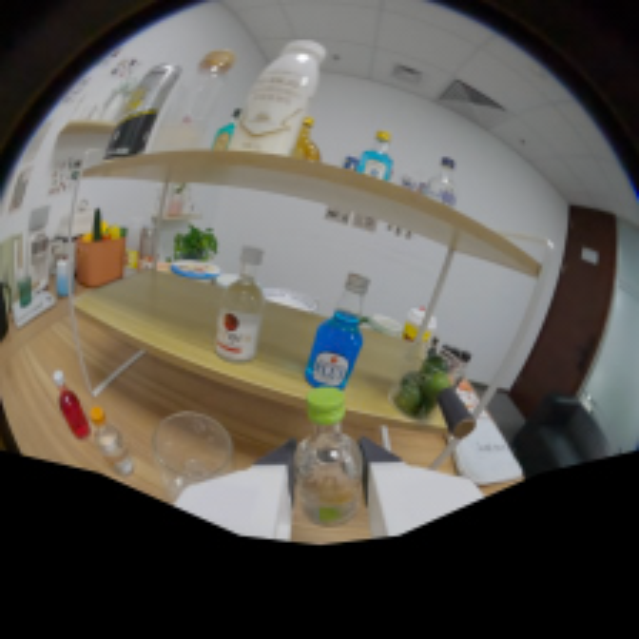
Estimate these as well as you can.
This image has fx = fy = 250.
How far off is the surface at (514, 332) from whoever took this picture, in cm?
204.4 centimeters
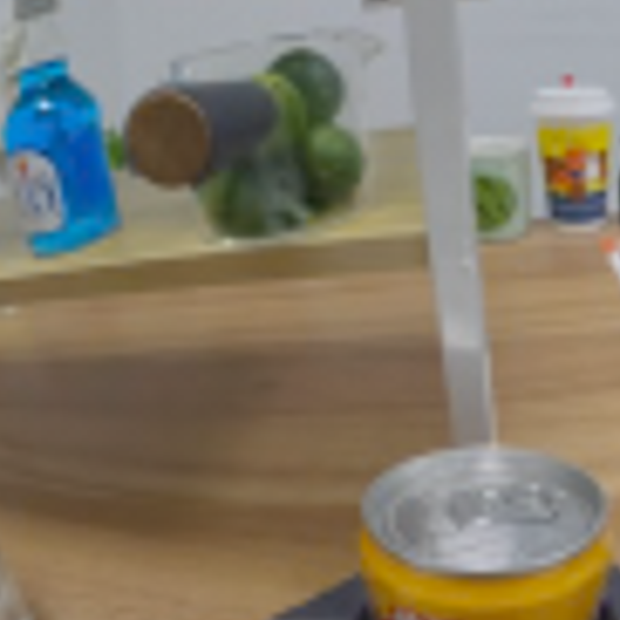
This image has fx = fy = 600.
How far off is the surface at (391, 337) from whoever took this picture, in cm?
44.1 centimeters
